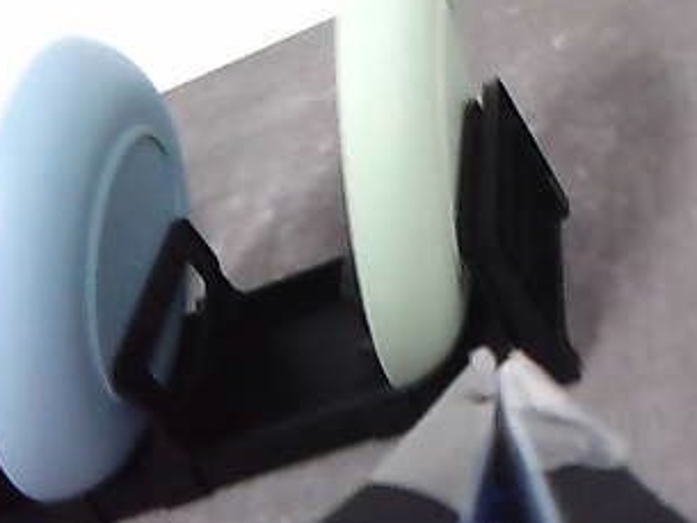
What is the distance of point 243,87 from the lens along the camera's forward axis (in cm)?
82.3

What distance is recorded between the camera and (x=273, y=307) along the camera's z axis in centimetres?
55.0

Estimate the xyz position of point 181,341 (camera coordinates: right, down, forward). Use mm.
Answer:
(-80, 39, 527)

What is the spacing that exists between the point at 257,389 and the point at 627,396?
197 mm

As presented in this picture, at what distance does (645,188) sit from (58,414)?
269 millimetres

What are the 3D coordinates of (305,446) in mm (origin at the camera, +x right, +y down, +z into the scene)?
(-18, 80, 464)

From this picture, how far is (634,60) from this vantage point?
55.5 cm

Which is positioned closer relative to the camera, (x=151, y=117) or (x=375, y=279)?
(x=375, y=279)

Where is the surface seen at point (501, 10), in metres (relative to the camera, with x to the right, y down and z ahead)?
(0.103, -0.171, 0.685)

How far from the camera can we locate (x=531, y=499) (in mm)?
98

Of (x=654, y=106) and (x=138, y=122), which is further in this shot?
(x=654, y=106)

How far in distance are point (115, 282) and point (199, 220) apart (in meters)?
0.250

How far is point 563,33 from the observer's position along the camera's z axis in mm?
618

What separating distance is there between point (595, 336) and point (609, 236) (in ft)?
0.197

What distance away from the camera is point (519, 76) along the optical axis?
0.609 m

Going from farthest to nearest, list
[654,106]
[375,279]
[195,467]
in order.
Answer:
[654,106] → [195,467] → [375,279]

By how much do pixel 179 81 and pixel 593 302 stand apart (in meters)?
0.566

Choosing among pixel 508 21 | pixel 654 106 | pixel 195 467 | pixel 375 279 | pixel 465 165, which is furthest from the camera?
pixel 508 21

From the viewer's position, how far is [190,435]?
48.6 cm

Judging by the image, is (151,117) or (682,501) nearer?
(682,501)

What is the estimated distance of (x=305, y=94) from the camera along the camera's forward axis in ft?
2.470

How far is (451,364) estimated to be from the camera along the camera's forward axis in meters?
0.418

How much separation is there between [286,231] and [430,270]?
0.286 meters
